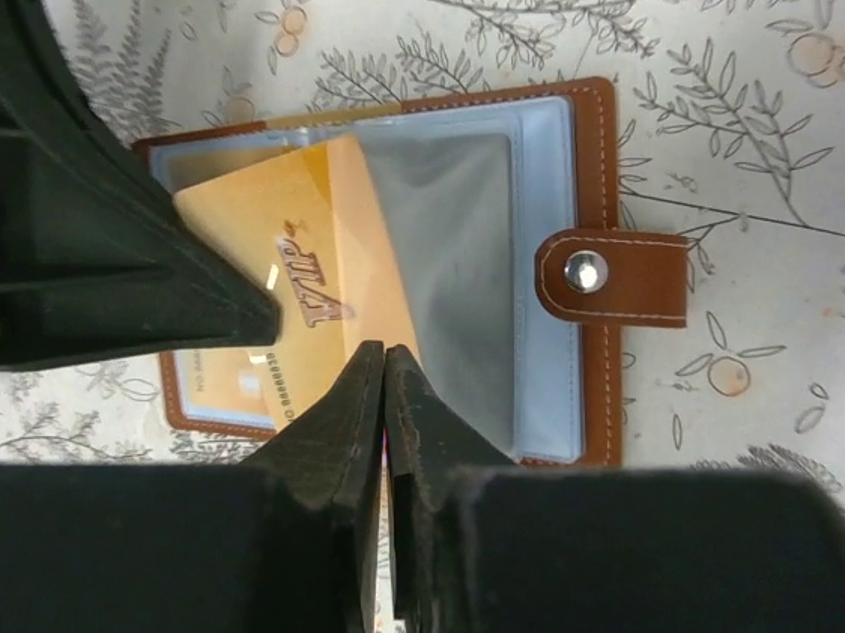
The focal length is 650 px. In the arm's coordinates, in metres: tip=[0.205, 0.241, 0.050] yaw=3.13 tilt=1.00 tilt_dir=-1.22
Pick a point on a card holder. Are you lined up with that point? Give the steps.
Card holder: at (570, 318)
Where the gripper would land if lowered straight down: (448, 348)
Gap right in the image ≈ 0.037 m
Gap up in the image ≈ 0.009 m
Image right, in the arm's axes = (cos(yaw), sin(yaw)) = (cos(3.13), sin(3.13)) = (-1.000, 0.012)
Image up, in the arm's axes = (-sin(yaw), cos(yaw)) = (-0.012, -1.000)
Move = gap right * image right + gap up * image up = 0.037 * (-1.000, 0.012) + 0.009 * (-0.012, -1.000) = (-0.037, -0.009) m
New position = tip + move = (0.205, 0.241) + (-0.037, -0.009) = (0.168, 0.232) m
Distance to move = sqrt((-0.037)^2 + (-0.009)^2) = 0.038 m
Lined up (within 0.02 m)? 0.038 >= 0.02, so no
